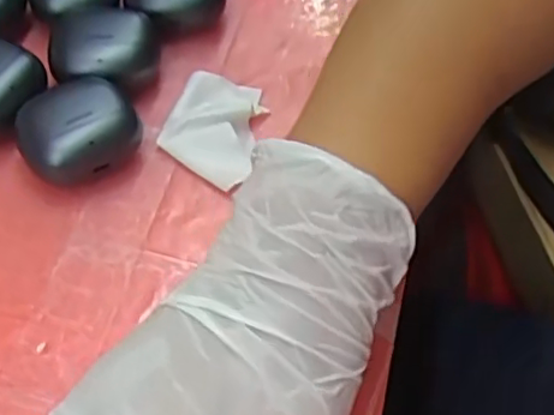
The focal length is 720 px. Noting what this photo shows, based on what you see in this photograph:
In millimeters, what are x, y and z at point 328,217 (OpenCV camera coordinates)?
(15, 3, 211)

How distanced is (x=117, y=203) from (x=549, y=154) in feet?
1.462

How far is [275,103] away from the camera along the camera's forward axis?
38.4 centimetres

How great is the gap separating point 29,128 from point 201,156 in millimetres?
83

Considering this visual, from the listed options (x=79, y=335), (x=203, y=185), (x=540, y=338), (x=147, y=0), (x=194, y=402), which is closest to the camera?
(x=194, y=402)

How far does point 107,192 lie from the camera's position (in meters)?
0.344

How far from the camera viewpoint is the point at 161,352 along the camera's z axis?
20.8 cm

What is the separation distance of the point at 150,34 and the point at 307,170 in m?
0.208

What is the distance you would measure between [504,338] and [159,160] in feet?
0.950

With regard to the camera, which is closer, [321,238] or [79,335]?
[321,238]

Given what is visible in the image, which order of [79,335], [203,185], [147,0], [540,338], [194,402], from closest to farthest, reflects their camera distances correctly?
1. [194,402]
2. [79,335]
3. [203,185]
4. [147,0]
5. [540,338]

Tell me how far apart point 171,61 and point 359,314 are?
0.233 m

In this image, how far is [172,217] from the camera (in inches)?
13.31

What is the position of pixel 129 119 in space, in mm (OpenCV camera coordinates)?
(-72, -43, 347)

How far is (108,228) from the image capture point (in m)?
0.334

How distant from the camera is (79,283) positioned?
31.5cm

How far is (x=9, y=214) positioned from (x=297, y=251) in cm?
18.6

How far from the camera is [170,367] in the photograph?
203mm

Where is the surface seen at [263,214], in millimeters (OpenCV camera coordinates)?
(-4, 2, 215)

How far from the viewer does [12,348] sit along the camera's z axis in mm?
297

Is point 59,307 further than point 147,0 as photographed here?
No

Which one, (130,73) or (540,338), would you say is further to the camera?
(540,338)

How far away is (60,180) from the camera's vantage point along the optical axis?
335 millimetres
